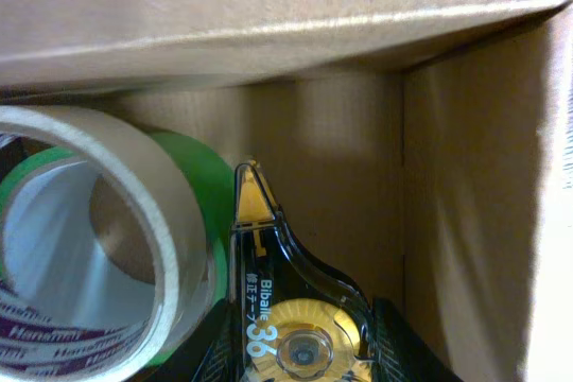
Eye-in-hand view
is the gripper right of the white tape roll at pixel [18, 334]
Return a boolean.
true
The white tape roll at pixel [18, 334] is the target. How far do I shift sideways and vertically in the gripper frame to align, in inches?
4.0 inches to the left, then 1.0 inches down
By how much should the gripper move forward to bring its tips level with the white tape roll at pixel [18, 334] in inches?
roughly 0.6 inches
